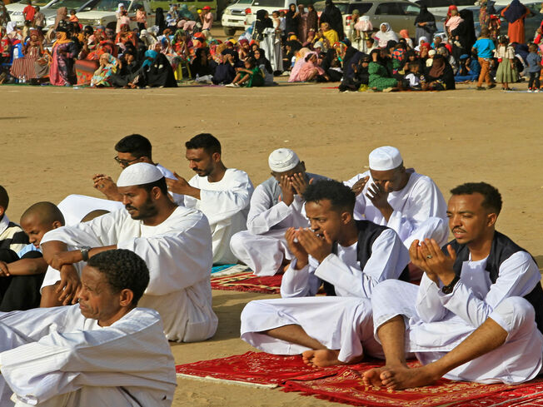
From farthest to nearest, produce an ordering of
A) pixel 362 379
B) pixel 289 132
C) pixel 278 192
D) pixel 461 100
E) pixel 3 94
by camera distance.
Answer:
1. pixel 3 94
2. pixel 461 100
3. pixel 289 132
4. pixel 278 192
5. pixel 362 379

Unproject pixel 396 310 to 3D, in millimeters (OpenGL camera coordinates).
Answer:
(588, -500, -5208)

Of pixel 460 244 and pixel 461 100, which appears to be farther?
pixel 461 100

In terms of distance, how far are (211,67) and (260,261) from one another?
19693mm

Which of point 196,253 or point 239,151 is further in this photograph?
point 239,151

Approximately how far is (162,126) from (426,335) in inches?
476

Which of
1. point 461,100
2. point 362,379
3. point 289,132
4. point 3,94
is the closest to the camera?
point 362,379

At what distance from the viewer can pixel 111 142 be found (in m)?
15.3

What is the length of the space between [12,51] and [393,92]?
10.6m

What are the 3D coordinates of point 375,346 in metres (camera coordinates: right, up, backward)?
(0.52, -0.72, -5.57)

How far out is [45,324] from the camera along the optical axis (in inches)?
169

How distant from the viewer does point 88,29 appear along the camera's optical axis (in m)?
27.2

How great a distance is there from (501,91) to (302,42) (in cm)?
940

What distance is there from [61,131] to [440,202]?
10.2m

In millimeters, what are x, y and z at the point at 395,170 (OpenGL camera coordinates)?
(818, 220, -7341)

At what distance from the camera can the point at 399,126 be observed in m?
16.4

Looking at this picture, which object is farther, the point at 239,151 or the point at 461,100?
the point at 461,100

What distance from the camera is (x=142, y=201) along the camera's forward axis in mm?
5768

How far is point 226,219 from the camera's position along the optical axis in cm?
836

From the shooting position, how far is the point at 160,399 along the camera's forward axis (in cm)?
395

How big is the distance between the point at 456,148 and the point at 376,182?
7158 millimetres

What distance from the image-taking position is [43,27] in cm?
3309

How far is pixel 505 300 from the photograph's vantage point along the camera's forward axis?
487 cm
